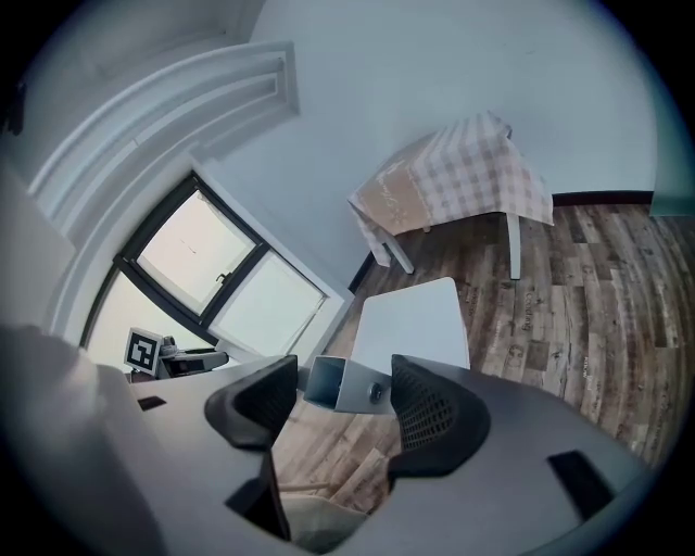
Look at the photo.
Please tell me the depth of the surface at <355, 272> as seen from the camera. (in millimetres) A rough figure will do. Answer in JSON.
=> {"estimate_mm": 1610}
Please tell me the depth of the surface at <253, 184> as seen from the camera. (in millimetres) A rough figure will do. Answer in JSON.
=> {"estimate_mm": 1028}
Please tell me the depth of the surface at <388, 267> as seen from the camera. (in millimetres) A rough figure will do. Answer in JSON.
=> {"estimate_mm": 1510}
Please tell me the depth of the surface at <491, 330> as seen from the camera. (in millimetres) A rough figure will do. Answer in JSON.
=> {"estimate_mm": 637}
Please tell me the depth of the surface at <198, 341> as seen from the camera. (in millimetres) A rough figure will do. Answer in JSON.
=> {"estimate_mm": 997}
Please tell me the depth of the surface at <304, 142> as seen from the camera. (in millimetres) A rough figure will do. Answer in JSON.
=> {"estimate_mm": 1237}
